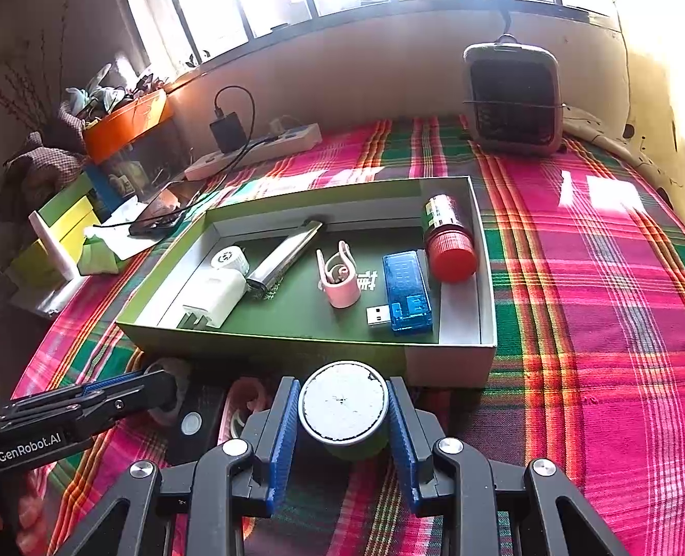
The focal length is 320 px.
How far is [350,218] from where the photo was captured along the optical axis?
0.257 metres

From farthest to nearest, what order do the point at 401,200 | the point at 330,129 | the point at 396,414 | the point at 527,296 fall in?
the point at 330,129 > the point at 401,200 > the point at 527,296 > the point at 396,414

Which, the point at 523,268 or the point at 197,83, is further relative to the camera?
the point at 197,83

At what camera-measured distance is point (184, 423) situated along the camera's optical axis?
5.24 inches

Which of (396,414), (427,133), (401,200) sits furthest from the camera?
(427,133)

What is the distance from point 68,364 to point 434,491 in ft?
1.184

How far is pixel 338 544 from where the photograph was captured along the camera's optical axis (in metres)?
0.096

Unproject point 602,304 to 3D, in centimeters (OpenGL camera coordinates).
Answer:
(16.0, -1.2, -14.6)

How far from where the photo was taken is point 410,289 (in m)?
0.174

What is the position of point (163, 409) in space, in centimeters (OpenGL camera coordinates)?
(-10.3, -7.3, -15.0)

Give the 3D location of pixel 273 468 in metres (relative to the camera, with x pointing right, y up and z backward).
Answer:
(-0.018, -0.048, -0.069)

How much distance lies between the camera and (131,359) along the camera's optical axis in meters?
0.211

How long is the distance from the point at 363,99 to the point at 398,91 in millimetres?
65

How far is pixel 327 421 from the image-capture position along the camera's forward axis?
0.325 feet

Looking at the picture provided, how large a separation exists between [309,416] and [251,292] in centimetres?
14.4

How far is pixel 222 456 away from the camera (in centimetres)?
6.9

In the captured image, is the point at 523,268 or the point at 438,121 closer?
the point at 523,268

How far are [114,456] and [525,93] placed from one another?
49.1 centimetres

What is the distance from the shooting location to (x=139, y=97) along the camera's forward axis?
1.614 ft

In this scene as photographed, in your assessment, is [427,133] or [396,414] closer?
[396,414]

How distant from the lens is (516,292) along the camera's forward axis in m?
0.171

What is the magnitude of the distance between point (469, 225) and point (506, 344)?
7.8 cm
